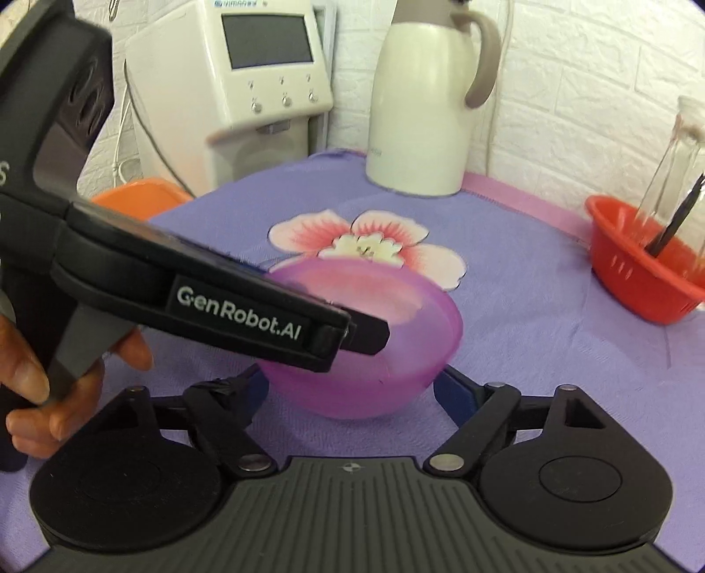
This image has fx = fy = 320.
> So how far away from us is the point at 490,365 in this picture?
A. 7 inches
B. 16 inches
A
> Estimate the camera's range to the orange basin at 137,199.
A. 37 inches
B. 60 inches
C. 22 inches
C
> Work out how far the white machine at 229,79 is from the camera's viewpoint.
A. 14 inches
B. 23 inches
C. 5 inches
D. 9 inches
A
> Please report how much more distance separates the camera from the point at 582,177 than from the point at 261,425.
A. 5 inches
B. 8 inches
B
